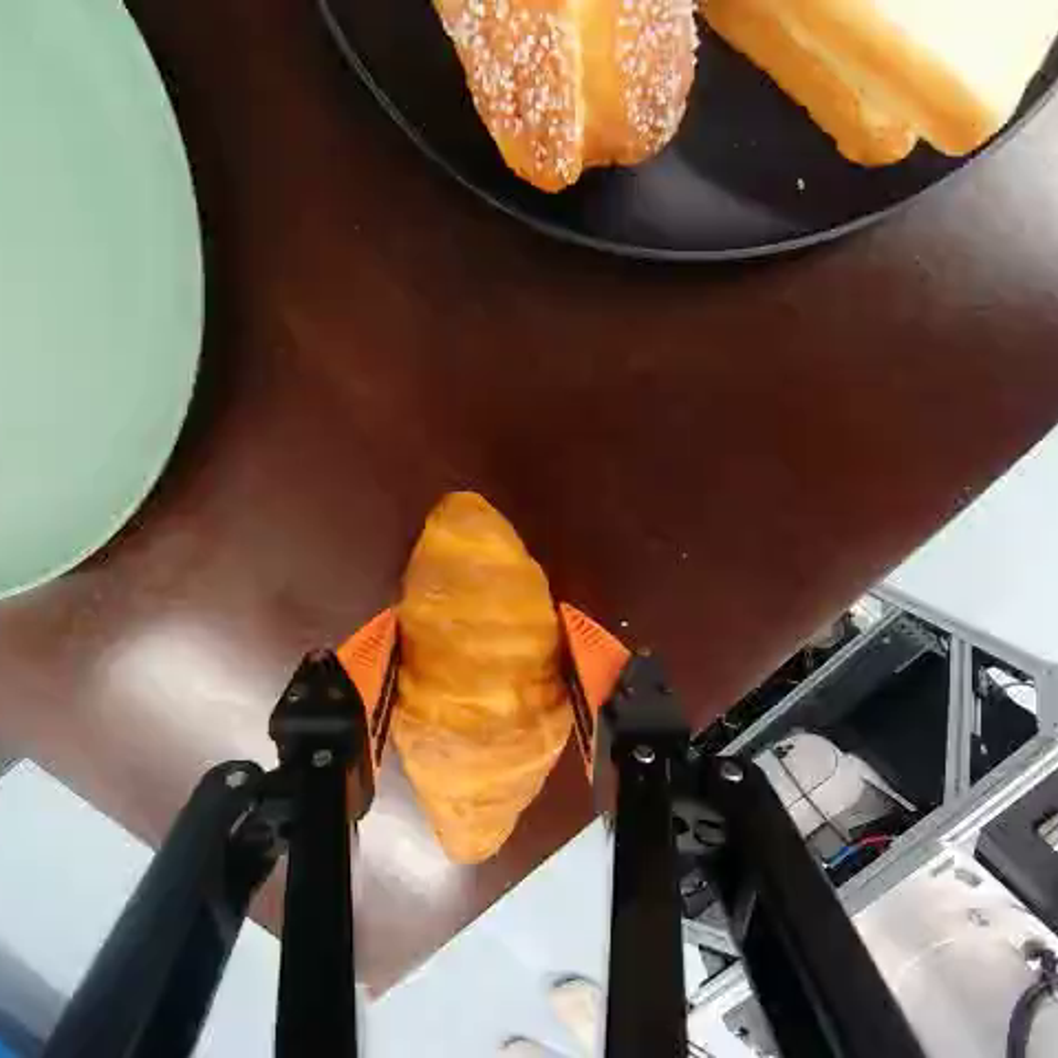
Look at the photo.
Which side of the photo, bottom or top, should a crop start from so that the croissant disappears before the sugared bun?
bottom
Suppose you stand behind the camera facing the same way. Which shoulder, left or right, is the black plate at (x=721, y=197) closer to?
right
Reading the photo right to left like a line of Arabic text, do you come to the black plate at (x=721, y=197) after or before the photo's centre?
before
